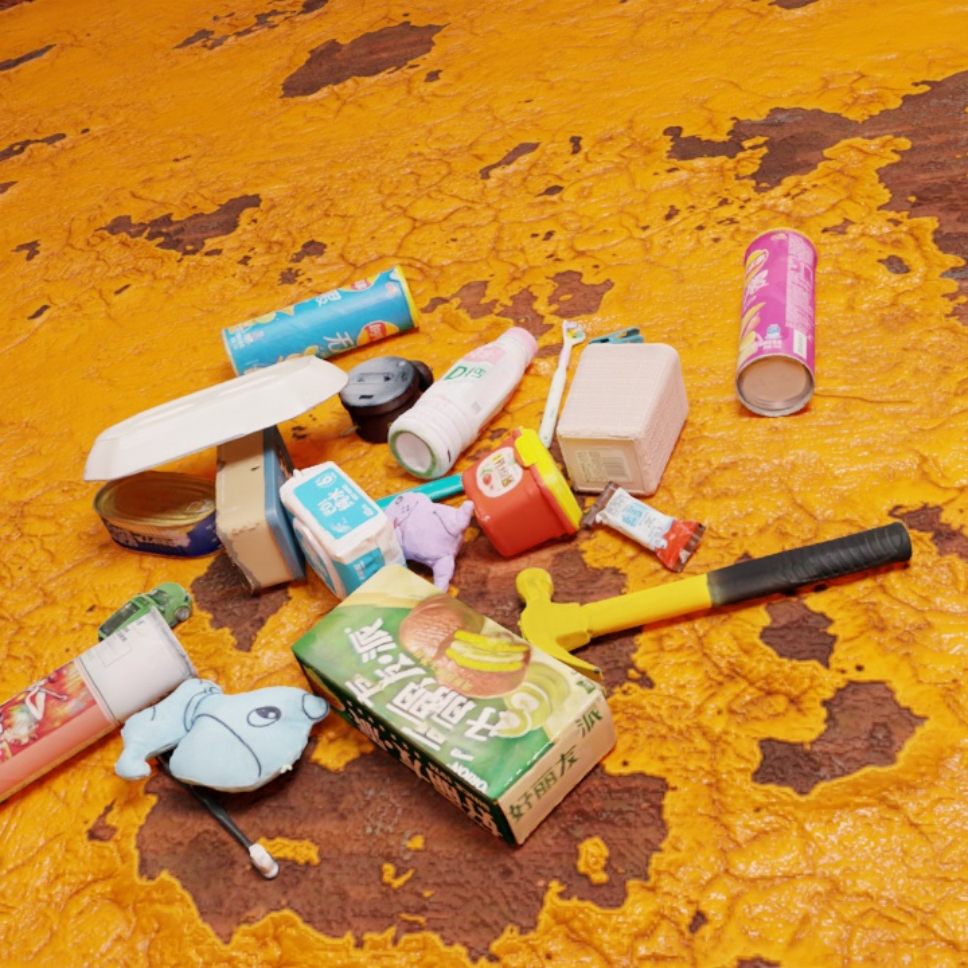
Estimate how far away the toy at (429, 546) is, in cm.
106.9
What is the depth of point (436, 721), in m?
0.89
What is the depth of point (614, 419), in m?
1.04
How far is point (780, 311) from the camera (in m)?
1.12
